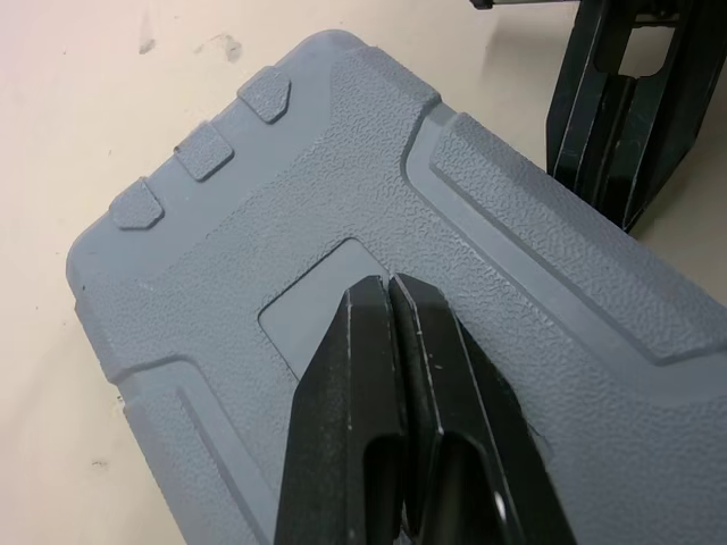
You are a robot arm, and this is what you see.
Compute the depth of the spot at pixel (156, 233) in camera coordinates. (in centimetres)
about 11.9 centimetres

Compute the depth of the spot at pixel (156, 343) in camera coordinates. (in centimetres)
about 10.8 centimetres

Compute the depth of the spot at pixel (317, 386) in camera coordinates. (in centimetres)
about 6.4 centimetres

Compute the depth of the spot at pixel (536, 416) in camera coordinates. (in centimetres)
about 8.2 centimetres

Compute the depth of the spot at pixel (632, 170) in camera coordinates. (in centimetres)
about 11.3 centimetres

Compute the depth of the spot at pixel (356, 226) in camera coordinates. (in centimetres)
about 10.6 centimetres

